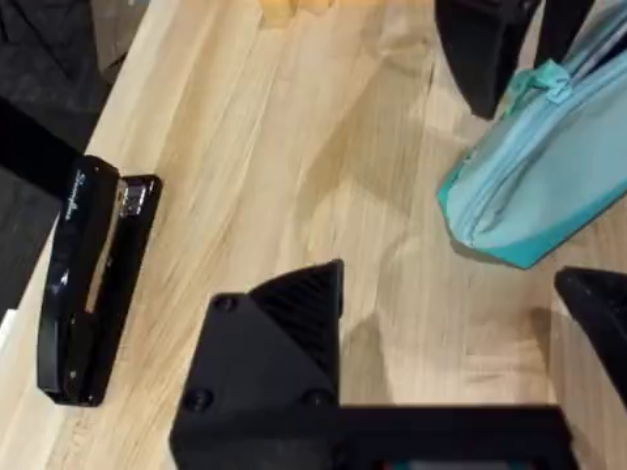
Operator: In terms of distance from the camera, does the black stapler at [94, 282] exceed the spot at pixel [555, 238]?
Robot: yes
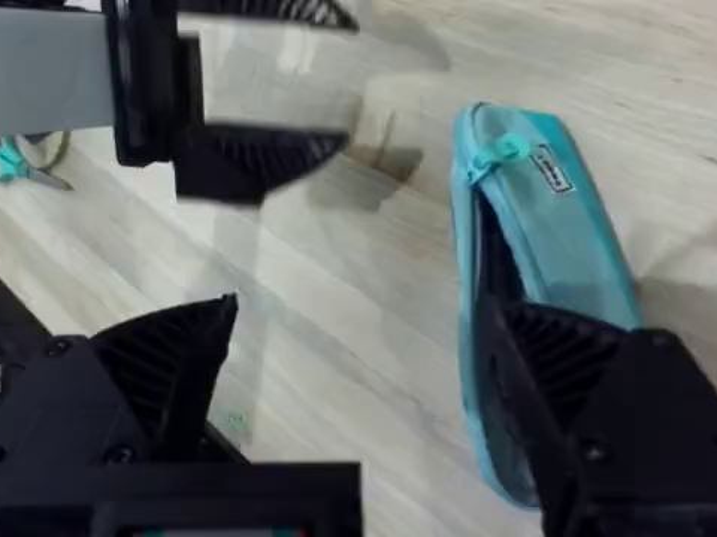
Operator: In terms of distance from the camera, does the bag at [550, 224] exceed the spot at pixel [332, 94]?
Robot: no
